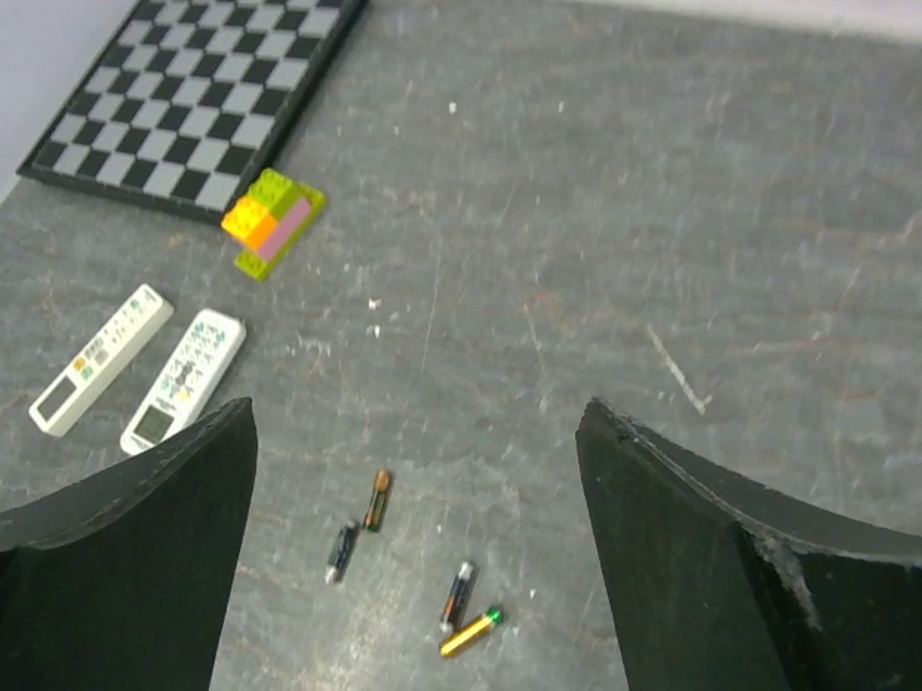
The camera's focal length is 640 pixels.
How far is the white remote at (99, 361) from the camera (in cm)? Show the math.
Physical size ≈ 14.7 cm
Edges: (40, 427), (159, 297)
Apparent size = √((159 - 40)² + (427 - 297)²) = 176 px
Depth = focal length × physical size / apparent size = 640 × 14.7 / 176 = 53.5 cm
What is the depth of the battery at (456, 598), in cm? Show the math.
Physical size ≈ 4.5 cm
Edges: (445, 634), (469, 562)
Apparent size = √((469 - 445)² + (634 - 562)²) = 76 px
Depth = focal length × physical size / apparent size = 640 × 4.5 / 76 = 37.9 cm
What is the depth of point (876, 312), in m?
0.402
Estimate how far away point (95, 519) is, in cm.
8.0
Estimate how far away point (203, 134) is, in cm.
63.1
